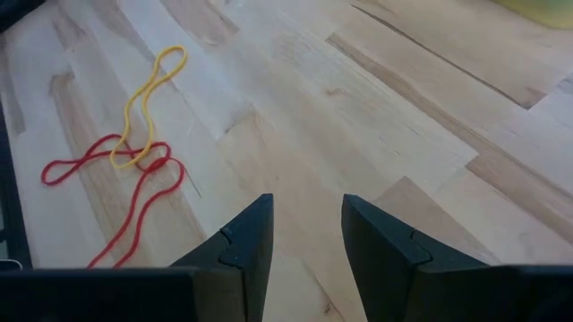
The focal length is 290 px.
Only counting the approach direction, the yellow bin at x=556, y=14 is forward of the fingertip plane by 14.0 cm.
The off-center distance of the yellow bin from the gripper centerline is 18.6 cm to the right.
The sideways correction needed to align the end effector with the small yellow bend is 15.3 cm to the left.
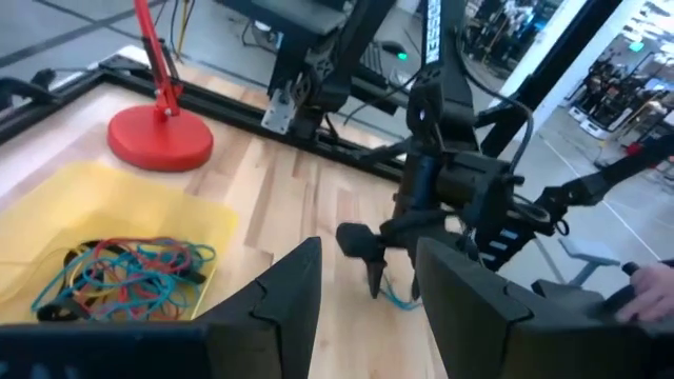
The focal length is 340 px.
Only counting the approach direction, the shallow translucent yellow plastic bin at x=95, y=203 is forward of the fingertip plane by 27.5 cm.
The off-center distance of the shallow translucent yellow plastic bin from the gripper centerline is 30.1 cm to the left.
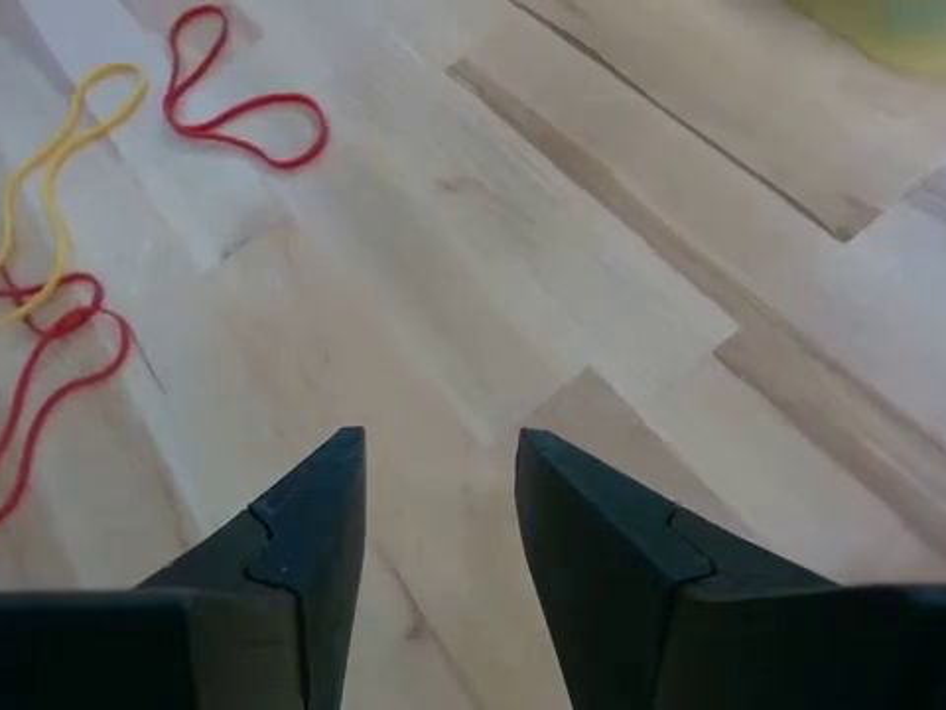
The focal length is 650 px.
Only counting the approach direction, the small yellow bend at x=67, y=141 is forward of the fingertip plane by 21.9 cm.
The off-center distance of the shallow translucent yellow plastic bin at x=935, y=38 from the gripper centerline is 18.1 cm to the right.
